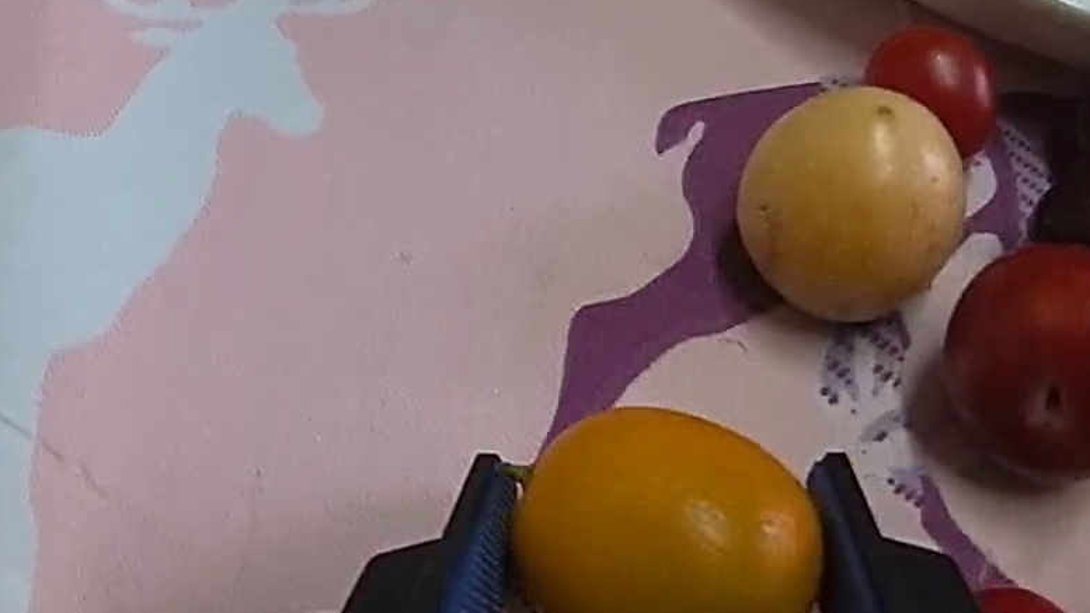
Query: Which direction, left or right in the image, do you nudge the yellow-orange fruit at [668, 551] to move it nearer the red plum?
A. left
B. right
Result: B.
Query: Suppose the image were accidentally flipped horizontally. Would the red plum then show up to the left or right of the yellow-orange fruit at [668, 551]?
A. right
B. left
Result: B.
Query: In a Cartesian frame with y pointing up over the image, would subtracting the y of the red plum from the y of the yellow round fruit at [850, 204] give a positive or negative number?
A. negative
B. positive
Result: B.
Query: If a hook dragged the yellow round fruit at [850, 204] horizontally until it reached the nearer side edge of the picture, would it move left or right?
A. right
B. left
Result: A.
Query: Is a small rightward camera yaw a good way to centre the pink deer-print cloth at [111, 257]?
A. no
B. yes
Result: A.
